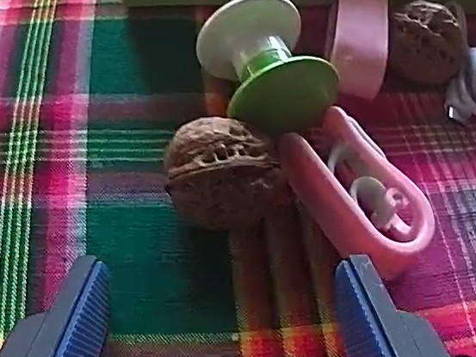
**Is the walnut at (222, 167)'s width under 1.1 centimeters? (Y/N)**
N.

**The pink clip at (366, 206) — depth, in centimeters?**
13.3

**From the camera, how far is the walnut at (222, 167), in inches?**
4.8

